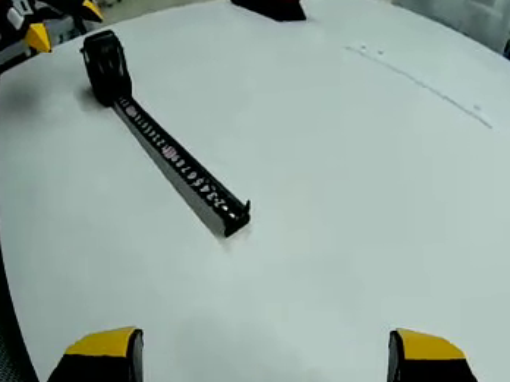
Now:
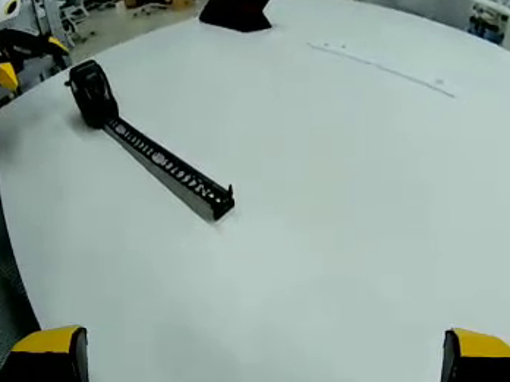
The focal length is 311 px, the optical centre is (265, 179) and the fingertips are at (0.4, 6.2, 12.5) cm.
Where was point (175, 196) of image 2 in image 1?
[183, 200]
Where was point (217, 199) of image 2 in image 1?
[231, 214]
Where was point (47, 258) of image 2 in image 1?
[37, 250]
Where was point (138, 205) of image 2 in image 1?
[141, 204]
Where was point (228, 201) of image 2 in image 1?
[243, 218]
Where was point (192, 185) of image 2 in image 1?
[204, 191]
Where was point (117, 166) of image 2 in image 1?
[124, 152]
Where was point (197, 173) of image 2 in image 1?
[211, 178]
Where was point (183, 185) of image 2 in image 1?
[194, 189]
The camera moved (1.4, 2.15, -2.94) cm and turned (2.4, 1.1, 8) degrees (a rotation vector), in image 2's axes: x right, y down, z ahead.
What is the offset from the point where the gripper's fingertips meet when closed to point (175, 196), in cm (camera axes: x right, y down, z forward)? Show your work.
In image 1: (183, 200)
Lens distortion: small
With the camera's turn undone = (183, 200) rotated by (-2.4, -1.1, -8) degrees = (181, 225)
Parallax in y = 225 - 196 = 29 px
Pixels from centre = 225 - 179 = 46 px
Depth = (focal length * move down - pixels from centre * move ahead) / parallax = (311 * 2.15 - 46 * (-2.94)) / 29 = (668.65 - (-135.24)) / 29 = 803.89 / 29 = 27.7 cm
Right of the camera ~ -8.3 cm
Down from the camera ~ 1.6 cm
Offset = (right, down, depth) - fingertips = (-8.3, 1.6, 27.7) - (0.4, 6.2, 12.5) = (-8.7, -4.6, 15.2) cm
Is that point where the fingertips would close? no
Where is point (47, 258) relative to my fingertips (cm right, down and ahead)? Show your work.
In image 1: (37, 250)
Lens distortion: too large to triangulate
Estimated depth ~ 23.2 cm
Right of the camera ~ -20.3 cm
Down from the camera ~ 7.4 cm
Offset = (right, down, depth) - fingertips = (-20.3, 7.4, 23.2) - (0.4, 6.2, 12.5) = (-20.7, 1.2, 10.7) cm
Is that point where the fingertips would close? no
